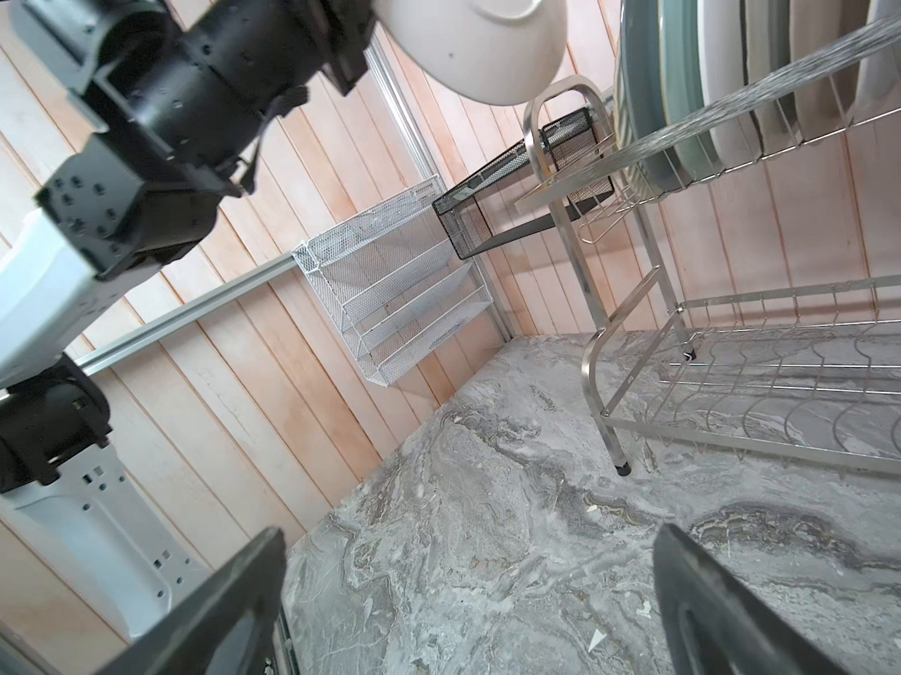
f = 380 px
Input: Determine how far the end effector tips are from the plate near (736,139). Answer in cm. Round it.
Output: 31
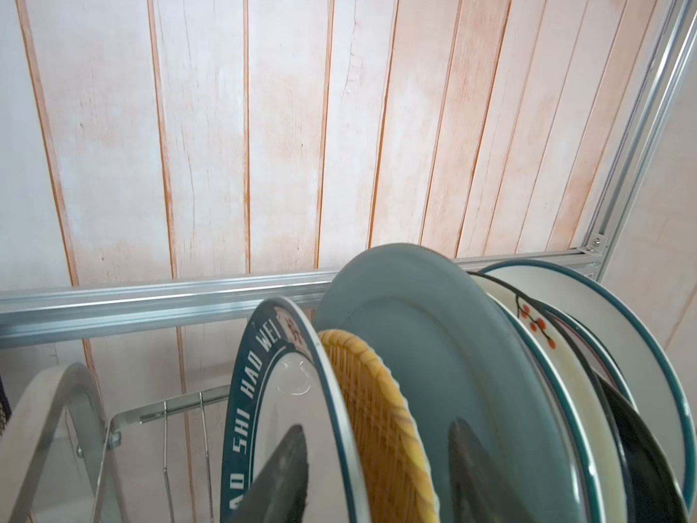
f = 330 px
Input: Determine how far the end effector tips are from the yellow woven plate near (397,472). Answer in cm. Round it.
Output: 5
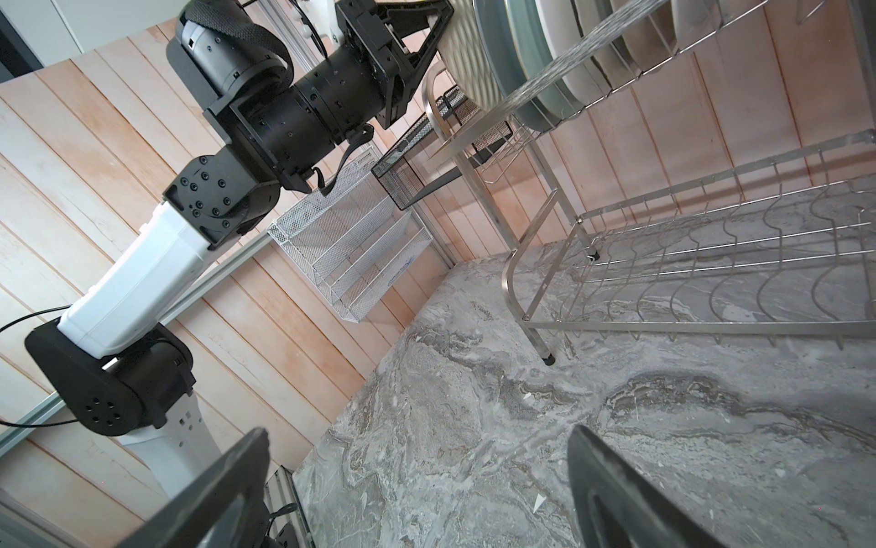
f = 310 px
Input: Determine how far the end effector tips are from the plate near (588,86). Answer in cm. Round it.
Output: 30
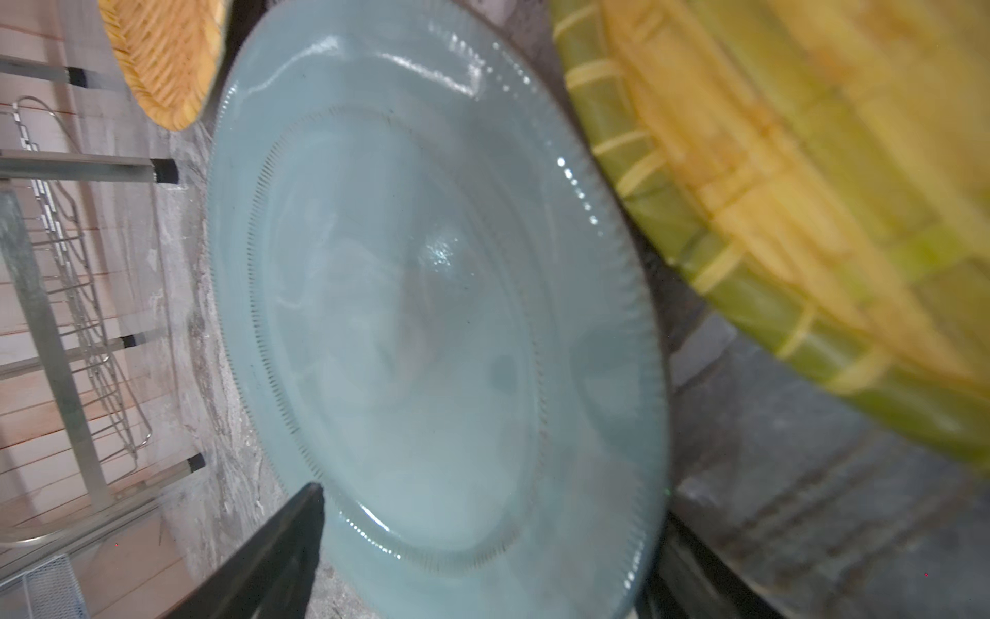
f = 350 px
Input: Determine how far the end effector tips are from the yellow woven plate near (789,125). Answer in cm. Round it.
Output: 10
